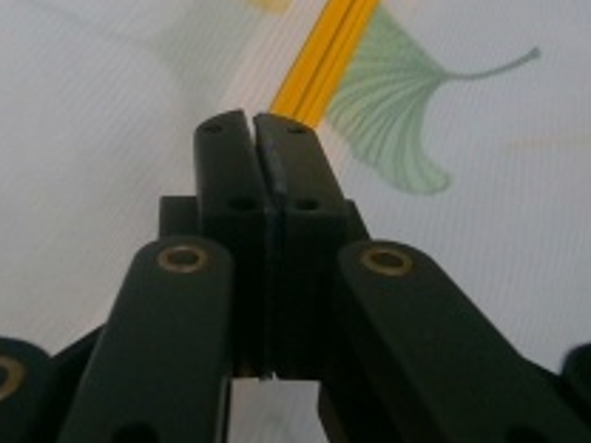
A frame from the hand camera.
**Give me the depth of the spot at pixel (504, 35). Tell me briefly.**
Measured from the camera, the spot at pixel (504, 35) is 0.166 meters away.

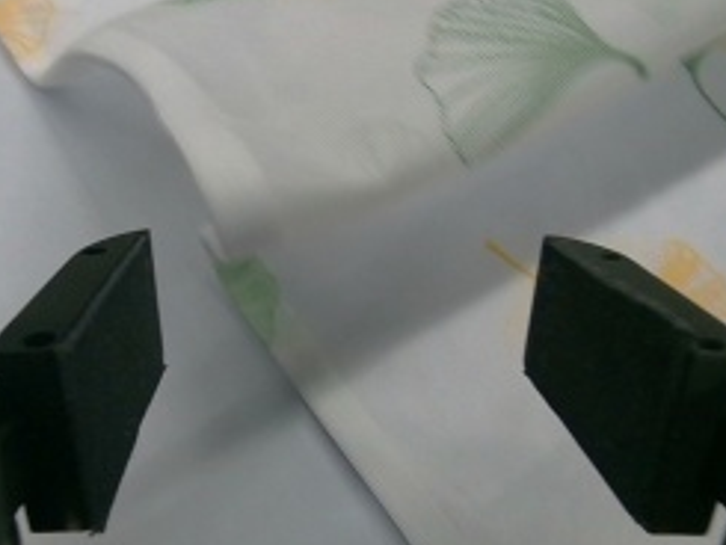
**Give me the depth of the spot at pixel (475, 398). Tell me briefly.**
Measured from the camera, the spot at pixel (475, 398) is 0.146 meters away.

